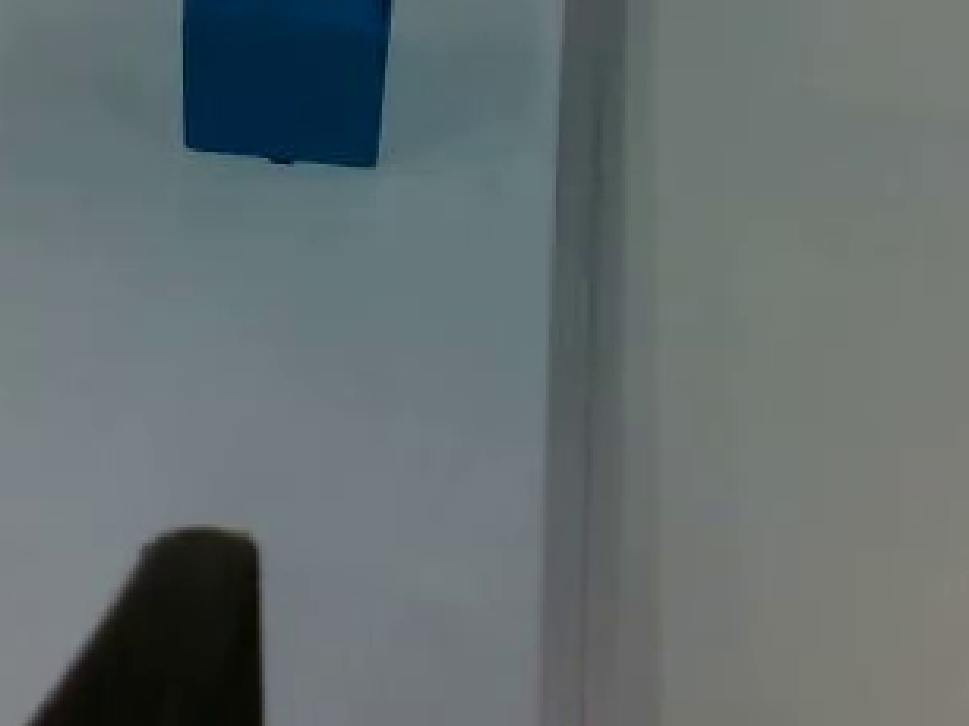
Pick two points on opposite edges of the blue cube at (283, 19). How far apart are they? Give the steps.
Real span ≈ 4.8 cm
Endpoints: (183, 10), (390, 29)
Span in the image = √((390 − 183)² + (29 − 10)²) = 208 px
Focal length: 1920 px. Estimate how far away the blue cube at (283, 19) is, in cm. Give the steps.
Distance = focal length × real span / span in the image = 1920 × 4.8 / 208 = 44.3 cm
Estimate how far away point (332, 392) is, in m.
0.436
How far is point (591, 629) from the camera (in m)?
0.401
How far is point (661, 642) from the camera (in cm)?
40.2
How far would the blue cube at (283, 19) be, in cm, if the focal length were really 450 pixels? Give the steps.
Distance = focal length × real span / span in the image = 450 × 4.8 / 208 = 10.4 cm
